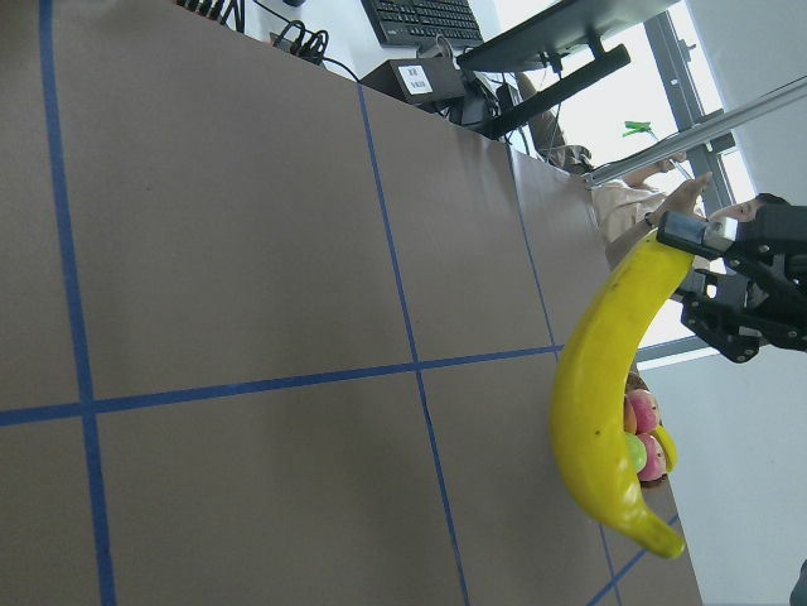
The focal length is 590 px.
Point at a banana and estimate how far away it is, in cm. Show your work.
Location: (598, 472)
Endpoints: (616, 530), (623, 260)
Size in the image = sqrt((623 - 616)^2 + (530 - 260)^2) = 270 px
Physical size ≈ 16.6 cm
Distance = focal length * physical size / size in the image = 590 * 16.6 / 270 = 36.3 cm
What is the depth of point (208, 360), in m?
0.52
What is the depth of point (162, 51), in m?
0.57
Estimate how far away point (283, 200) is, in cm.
63.6
